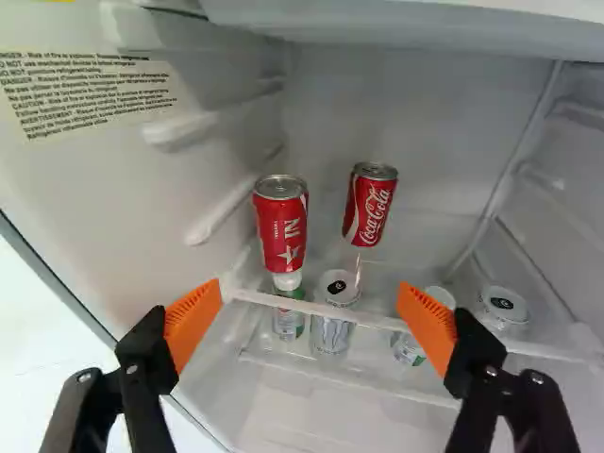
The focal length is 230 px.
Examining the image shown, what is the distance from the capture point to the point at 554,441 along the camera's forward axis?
74 mm

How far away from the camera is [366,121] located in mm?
359

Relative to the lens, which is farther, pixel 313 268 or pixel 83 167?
pixel 313 268

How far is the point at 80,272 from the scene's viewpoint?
11.8cm

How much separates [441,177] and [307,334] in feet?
1.164

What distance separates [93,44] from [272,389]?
0.563 meters

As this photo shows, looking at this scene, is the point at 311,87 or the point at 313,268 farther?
the point at 313,268

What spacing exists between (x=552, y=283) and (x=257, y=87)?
435 millimetres

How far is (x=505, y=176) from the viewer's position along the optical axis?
0.360 m

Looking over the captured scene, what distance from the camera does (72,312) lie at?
0.133 m

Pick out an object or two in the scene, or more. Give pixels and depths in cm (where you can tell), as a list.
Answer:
- silver-topped can (505, 307): 26.7 cm
- silver can (332, 321)
- clear shelf (377, 322)
- labelled side wall (71, 170): 10.4 cm

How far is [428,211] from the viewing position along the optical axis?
1.395ft

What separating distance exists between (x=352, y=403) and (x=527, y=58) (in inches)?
24.99

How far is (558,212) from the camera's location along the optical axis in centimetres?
27.5

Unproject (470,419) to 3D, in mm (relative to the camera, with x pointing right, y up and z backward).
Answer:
(61, -70, -84)

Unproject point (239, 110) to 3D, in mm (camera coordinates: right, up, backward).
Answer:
(-79, 136, -239)

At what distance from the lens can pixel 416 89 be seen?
32.2cm

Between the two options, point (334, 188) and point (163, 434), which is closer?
point (163, 434)
